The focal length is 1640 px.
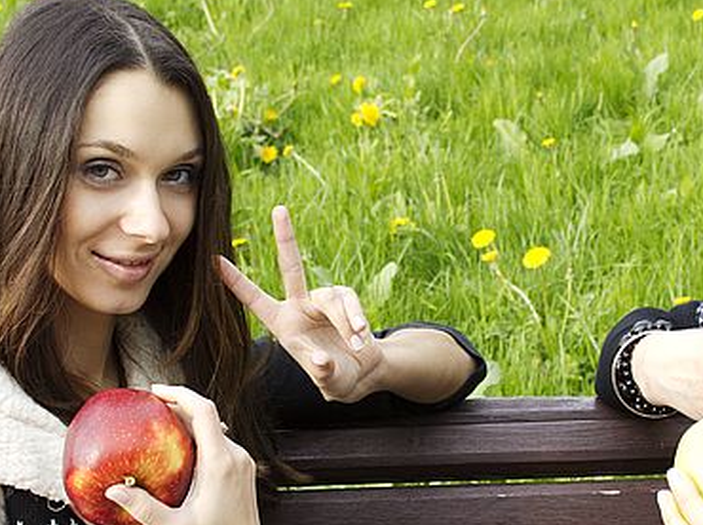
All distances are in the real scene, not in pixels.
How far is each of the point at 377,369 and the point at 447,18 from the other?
2.76m

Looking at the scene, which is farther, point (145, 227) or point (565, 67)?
point (565, 67)

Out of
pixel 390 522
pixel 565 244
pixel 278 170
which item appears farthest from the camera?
pixel 278 170

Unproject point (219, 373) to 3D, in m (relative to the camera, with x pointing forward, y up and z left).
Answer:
(2.07, -0.14, 0.17)

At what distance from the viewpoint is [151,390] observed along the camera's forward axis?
1.76 meters

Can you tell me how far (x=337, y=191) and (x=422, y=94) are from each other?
0.59 metres

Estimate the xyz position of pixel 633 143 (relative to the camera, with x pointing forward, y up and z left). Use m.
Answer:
(3.74, 0.27, -0.64)

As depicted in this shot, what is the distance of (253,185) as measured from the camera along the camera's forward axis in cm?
384

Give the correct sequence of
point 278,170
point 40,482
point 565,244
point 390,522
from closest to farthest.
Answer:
point 40,482, point 390,522, point 565,244, point 278,170

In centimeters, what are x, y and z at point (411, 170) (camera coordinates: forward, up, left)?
(368, 20, -13)

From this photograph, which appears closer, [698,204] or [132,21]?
[132,21]

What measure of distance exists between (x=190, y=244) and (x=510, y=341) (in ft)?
3.85

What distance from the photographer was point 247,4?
5.07 metres

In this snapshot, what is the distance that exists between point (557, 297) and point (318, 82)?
4.37ft

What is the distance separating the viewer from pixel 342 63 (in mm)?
4517

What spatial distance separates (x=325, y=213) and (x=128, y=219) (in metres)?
1.71

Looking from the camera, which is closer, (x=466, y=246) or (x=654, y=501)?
(x=654, y=501)

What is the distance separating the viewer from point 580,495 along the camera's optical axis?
2.08 meters

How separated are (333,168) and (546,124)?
1.79 ft

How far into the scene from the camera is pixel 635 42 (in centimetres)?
445

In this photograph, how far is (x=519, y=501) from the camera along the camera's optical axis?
6.86ft

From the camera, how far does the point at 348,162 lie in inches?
150

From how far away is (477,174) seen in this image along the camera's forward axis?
3700 millimetres
